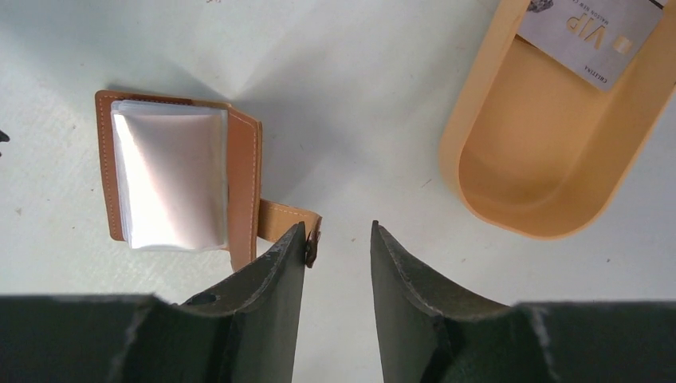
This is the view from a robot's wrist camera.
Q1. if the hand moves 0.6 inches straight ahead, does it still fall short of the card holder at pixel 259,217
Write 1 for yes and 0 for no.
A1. 1

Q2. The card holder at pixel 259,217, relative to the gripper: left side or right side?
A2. left

